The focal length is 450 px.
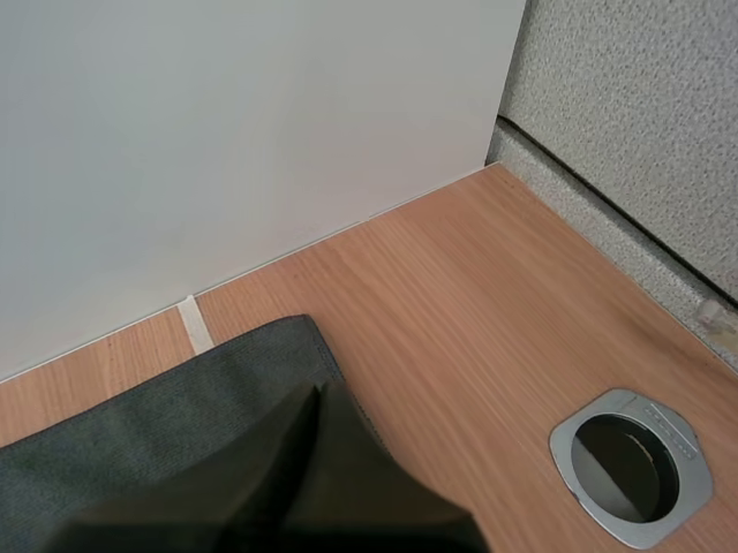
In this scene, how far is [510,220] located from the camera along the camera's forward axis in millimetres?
340

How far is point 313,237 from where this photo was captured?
321mm

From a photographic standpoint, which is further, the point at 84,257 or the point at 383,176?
the point at 383,176

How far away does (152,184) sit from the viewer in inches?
8.70

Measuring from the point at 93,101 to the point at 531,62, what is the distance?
10.45 inches

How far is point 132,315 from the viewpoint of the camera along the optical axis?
0.920 ft

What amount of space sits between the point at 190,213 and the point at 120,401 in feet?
0.391

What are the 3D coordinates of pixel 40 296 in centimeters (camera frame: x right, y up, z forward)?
(-17.4, -0.8, 23.3)

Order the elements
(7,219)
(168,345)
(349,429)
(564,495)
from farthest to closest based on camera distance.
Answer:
(168,345) → (564,495) → (7,219) → (349,429)

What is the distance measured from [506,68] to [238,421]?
0.286 meters

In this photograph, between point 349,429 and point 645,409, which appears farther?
point 645,409

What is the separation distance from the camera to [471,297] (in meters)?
0.300

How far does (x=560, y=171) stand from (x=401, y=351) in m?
0.180

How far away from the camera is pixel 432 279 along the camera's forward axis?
1.015 feet

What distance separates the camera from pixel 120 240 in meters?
0.235

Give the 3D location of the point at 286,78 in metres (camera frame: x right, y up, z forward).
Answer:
(-0.042, 0.100, 0.219)

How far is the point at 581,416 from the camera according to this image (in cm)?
25.1

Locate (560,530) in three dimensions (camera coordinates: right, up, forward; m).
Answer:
(0.094, -0.125, 0.221)

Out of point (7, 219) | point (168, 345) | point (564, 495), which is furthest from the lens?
point (168, 345)

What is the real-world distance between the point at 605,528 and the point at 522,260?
0.168m

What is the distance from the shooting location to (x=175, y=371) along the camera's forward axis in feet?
0.886

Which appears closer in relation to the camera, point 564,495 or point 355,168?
point 564,495

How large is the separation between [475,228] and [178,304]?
0.714 feet
